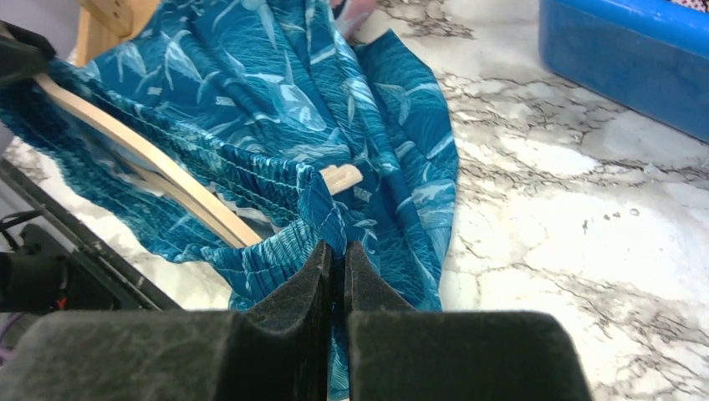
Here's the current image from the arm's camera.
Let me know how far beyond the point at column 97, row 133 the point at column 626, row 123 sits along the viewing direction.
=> 6.1 cm
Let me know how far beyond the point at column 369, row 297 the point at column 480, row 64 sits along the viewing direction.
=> 25.3 cm
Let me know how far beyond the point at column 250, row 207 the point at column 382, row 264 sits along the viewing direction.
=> 11.5 cm
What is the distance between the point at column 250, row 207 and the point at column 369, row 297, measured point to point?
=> 11.4 cm
